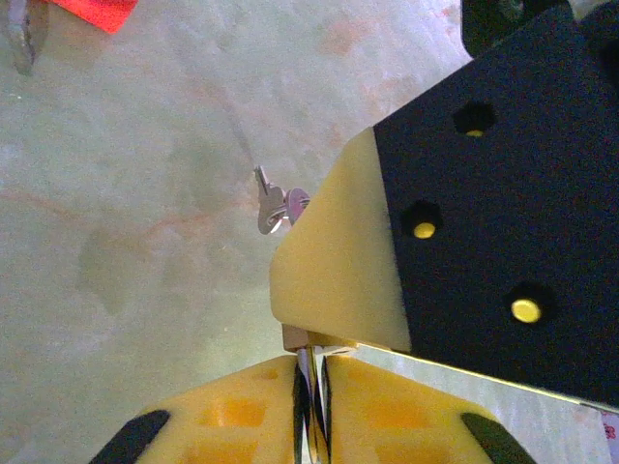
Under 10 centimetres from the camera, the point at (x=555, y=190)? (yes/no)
yes
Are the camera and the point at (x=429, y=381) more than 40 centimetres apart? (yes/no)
no
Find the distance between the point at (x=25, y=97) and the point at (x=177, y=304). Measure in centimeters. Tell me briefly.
roughly 6.1 centimetres
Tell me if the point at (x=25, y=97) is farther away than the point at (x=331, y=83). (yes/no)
no
